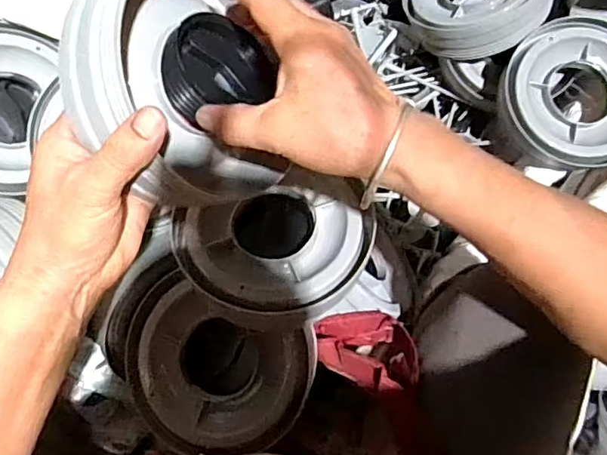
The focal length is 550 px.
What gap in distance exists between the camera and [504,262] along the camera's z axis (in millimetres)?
292

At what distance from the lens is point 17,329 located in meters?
0.29

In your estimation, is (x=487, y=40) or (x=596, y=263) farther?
(x=487, y=40)

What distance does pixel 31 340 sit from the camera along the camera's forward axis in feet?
0.97

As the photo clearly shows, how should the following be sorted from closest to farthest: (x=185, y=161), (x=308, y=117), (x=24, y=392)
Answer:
(x=308, y=117) → (x=24, y=392) → (x=185, y=161)

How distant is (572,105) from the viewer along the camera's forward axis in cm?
64.0

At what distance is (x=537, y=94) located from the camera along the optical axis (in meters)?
0.59

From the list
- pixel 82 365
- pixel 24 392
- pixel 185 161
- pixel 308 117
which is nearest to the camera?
pixel 308 117

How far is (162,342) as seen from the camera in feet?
1.56

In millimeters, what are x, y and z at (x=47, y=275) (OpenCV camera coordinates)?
(-132, 24, 283)

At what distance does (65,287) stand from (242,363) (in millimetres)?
219

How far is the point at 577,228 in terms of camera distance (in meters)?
0.28

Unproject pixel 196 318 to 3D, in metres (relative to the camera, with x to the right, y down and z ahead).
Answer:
(-0.091, 0.075, 0.471)

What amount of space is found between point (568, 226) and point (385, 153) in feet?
0.33

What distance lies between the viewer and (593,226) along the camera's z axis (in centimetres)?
28.6

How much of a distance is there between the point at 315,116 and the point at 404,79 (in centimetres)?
44.2

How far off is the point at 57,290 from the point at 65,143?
7.8cm

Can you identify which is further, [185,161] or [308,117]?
[185,161]

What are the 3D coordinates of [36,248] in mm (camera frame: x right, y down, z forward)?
(-137, 10, 282)

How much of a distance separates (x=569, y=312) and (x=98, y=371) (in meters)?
0.46

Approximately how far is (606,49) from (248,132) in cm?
49.1

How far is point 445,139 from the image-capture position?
282 millimetres

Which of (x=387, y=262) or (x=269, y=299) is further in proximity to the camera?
(x=387, y=262)
